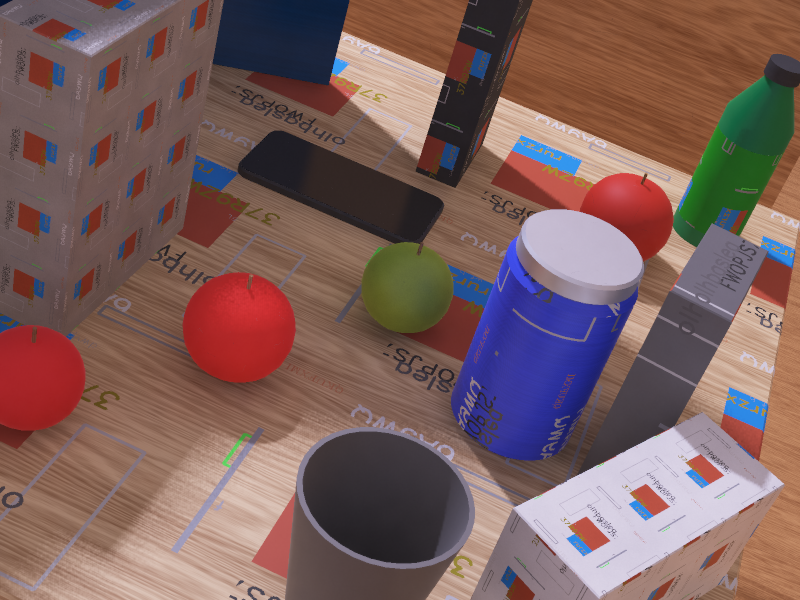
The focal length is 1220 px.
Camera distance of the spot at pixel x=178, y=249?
0.876 metres.
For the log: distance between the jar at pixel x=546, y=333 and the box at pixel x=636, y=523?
0.132 metres.
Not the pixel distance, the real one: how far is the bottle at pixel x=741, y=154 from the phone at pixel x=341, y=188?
0.328 metres.
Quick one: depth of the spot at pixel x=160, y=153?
0.794 metres.
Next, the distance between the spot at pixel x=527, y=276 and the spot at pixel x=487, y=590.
0.183 metres.
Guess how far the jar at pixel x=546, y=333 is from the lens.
0.726 metres.
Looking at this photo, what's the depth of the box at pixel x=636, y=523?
0.646 metres.
